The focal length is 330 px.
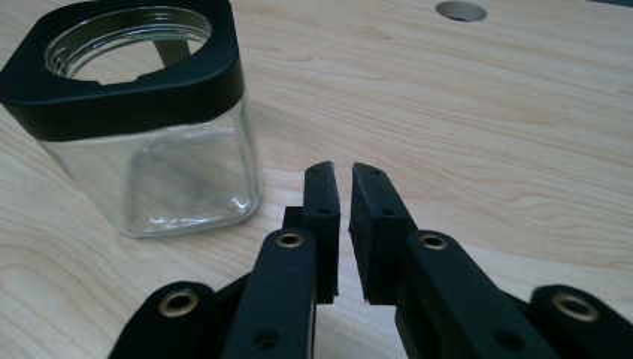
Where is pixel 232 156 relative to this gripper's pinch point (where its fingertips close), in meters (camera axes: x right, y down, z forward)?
(-0.042, -0.016, 0.017)

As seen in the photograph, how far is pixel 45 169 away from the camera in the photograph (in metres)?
0.185

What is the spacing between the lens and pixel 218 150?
125mm

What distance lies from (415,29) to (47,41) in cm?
27.1

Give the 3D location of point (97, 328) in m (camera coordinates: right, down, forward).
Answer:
(-0.088, 0.060, 0.130)

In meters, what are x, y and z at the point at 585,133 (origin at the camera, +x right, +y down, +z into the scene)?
(0.172, -0.029, 0.205)

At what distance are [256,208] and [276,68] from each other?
5.14 inches

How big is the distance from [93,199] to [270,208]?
77 millimetres

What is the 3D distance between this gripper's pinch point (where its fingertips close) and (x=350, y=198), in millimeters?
60

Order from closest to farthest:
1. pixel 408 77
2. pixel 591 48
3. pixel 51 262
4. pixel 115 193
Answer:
pixel 115 193
pixel 51 262
pixel 408 77
pixel 591 48

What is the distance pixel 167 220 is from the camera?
0.149 m

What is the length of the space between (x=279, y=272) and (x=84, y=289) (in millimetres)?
125

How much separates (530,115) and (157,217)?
0.233 m

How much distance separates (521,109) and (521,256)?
0.117 meters

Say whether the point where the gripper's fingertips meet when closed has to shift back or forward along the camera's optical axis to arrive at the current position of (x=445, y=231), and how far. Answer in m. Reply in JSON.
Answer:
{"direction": "forward", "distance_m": 0.047}

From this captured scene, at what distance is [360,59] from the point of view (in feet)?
0.850

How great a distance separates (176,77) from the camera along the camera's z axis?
0.100 metres

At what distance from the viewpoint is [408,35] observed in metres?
0.285

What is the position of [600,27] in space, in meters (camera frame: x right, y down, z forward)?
(0.261, -0.139, 0.296)

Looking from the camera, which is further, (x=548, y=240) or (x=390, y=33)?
(x=390, y=33)

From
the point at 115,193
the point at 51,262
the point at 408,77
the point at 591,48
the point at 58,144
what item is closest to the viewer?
the point at 58,144

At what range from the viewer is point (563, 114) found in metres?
0.217

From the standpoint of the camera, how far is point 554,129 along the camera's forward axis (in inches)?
8.17

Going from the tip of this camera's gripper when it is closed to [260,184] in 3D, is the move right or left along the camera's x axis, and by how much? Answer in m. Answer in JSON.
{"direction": "left", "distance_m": 0.037}

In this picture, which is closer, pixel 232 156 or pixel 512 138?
pixel 232 156

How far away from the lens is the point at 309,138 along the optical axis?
0.201m

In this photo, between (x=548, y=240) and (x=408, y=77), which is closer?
(x=548, y=240)
